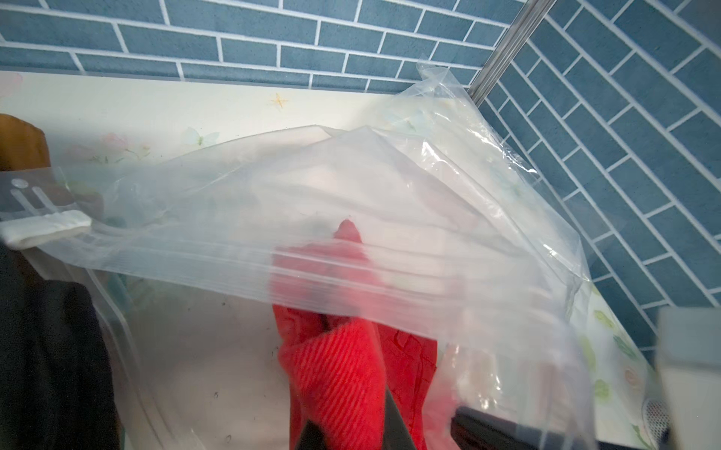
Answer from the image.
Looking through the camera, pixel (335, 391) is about 6.7 centimeters away.
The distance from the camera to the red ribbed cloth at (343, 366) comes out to 6.9 centimeters.
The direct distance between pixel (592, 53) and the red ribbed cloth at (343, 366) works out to 66.7 centimeters.
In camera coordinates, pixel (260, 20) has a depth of 37.7 centimeters.
